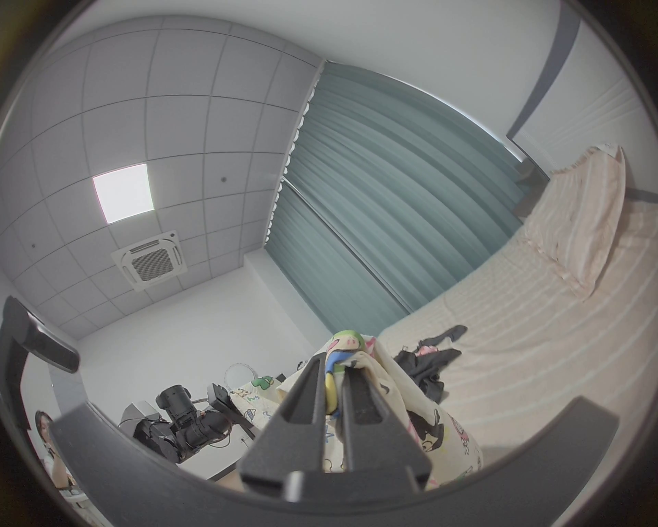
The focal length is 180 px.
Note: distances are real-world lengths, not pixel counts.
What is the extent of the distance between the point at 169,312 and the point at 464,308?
152.41 inches

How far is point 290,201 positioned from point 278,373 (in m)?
2.756

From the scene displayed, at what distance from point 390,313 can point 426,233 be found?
105.9 centimetres

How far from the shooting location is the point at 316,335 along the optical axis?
2913 mm

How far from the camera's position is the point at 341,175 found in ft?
6.142

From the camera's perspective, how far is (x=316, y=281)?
279.9 cm

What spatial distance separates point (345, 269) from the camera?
232.0cm

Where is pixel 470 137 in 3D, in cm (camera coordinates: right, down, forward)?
(112.2, -100.0, 98.0)

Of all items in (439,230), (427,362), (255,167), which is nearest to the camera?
(427,362)

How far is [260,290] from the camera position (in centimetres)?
332.8

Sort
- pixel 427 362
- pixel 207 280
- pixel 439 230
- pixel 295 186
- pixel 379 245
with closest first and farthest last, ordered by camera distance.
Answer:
1. pixel 427 362
2. pixel 439 230
3. pixel 379 245
4. pixel 295 186
5. pixel 207 280

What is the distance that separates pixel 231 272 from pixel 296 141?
8.901ft

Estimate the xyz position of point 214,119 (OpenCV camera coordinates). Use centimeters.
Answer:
(-114.5, -143.9, 126.8)

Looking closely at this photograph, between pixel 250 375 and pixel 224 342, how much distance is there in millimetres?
675

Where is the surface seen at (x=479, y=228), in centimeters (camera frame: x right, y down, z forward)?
(125.5, -28.8, 118.2)

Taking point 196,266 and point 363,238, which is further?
point 196,266

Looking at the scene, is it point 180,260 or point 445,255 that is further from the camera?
point 180,260

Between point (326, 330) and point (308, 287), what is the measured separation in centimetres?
84.1

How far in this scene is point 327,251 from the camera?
241.7 centimetres

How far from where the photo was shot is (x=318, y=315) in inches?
121.88

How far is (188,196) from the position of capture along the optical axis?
169.5 centimetres

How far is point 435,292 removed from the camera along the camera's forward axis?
1617 millimetres

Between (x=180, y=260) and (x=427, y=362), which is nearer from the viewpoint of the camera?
(x=427, y=362)
